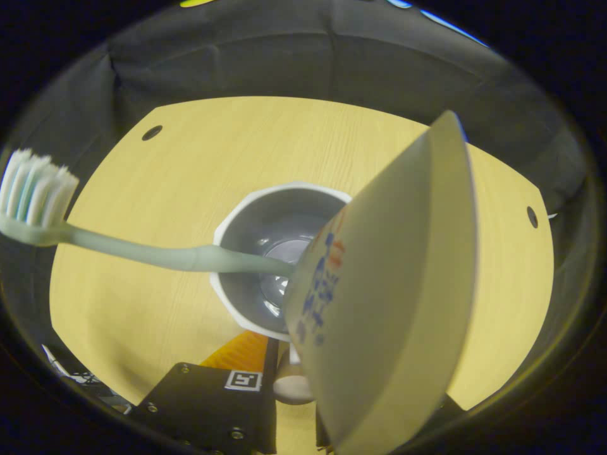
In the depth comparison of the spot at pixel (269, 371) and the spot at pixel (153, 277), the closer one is the spot at pixel (269, 371).
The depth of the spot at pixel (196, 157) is 25.6 centimeters.
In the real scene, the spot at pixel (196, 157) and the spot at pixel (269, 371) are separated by 30.6 centimeters, point to point.
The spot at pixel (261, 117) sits 29.6 centimeters from the camera.
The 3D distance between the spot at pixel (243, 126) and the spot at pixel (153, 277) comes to 28.5 centimeters.
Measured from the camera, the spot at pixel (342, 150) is 26.0 centimeters away.
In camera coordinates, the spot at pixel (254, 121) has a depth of 29.1 centimeters.
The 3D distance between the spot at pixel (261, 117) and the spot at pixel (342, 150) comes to 16.0 centimeters.
